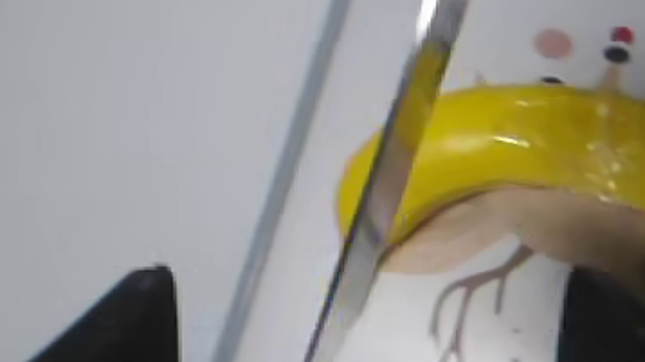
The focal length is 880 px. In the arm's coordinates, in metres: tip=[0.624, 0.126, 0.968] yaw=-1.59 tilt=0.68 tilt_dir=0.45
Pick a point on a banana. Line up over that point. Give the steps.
Banana: at (609, 146)
Where the gripper would land: (562, 328)
Error right in the picture ~ 0.020 m
Error up in the picture ~ 0.059 m
Picture right, in the arm's axes = (cos(yaw), sin(yaw)) = (cos(-1.59), sin(-1.59)) = (-0.019, -1.000)
Picture up, in the arm's axes = (-sin(yaw), cos(yaw)) = (1.000, -0.019)
Move = error right * picture right + error up * picture up = 0.020 * (-0.019, -1.000) + 0.059 * (1.000, -0.019) = (0.059, -0.021) m
Target = tip + move = (0.624, 0.126) + (0.059, -0.021) = (0.683, 0.105) m
Length of the move = sqrt(0.059**2 + (-0.021)**2) = 0.063 m
Lined up already (within 0.02 m)? 0.063 >= 0.02, so no
